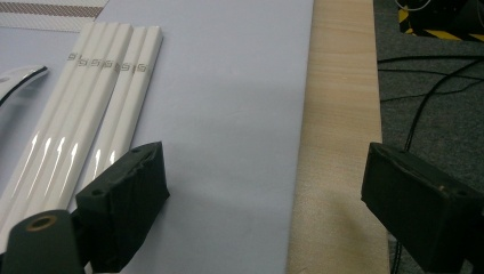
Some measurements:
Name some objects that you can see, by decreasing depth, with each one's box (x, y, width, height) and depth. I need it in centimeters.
white chopstick: [24, 23, 95, 194]; 13.0 cm
white chopstick: [104, 26, 58, 143]; 11.2 cm
white chopstick: [0, 23, 106, 216]; 10.9 cm
white chopstick: [0, 23, 94, 229]; 10.7 cm
white chopstick: [82, 27, 64, 160]; 10.5 cm
white chopstick: [39, 25, 93, 185]; 9.9 cm

